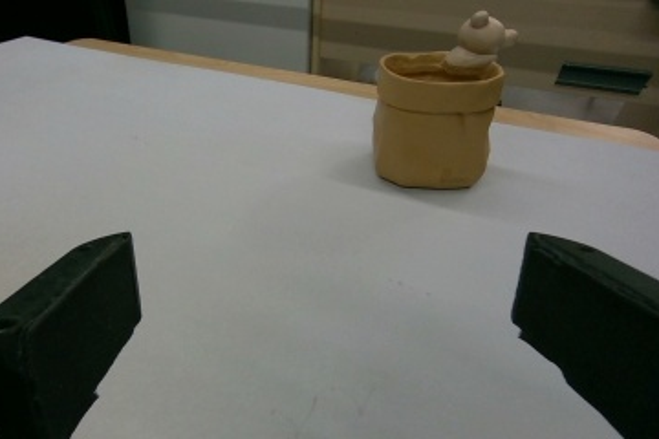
the tan pot at (432,116) width estimate: 7 cm
the tan pot at (432,116) distance to camera: 24 cm
